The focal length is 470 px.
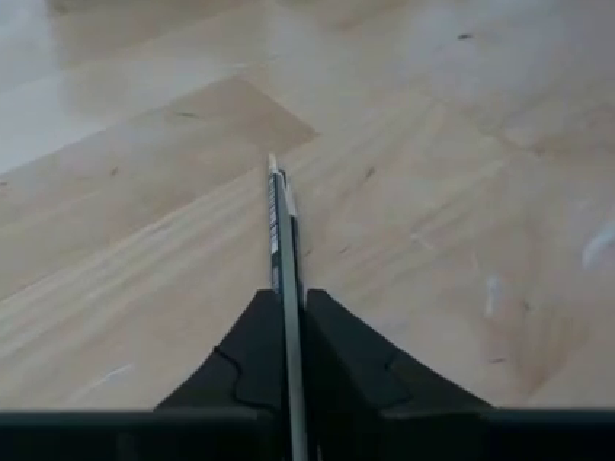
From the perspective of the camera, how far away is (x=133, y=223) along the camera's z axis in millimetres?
104

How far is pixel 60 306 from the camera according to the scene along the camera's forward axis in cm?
9.1

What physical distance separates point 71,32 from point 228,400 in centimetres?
14.9

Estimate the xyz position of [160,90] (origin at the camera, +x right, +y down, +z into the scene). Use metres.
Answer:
(-0.043, -0.041, 0.135)

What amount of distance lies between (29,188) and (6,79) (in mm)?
53

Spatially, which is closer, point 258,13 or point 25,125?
point 25,125

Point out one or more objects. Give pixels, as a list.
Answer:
- stick (285, 279)

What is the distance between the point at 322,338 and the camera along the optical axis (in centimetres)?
8.4

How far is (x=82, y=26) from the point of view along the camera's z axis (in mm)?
157

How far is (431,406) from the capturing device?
0.198 feet

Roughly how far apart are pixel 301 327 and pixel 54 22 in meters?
0.14

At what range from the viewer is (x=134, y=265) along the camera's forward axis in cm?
9.7

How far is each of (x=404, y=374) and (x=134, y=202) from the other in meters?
0.07

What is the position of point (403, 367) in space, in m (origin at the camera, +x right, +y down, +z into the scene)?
(0.014, 0.020, 0.072)

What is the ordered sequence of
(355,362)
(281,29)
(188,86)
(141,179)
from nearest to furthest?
(355,362), (141,179), (188,86), (281,29)

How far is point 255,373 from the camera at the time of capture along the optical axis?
67mm

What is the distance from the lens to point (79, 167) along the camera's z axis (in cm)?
11.5

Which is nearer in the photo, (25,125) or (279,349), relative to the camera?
(279,349)
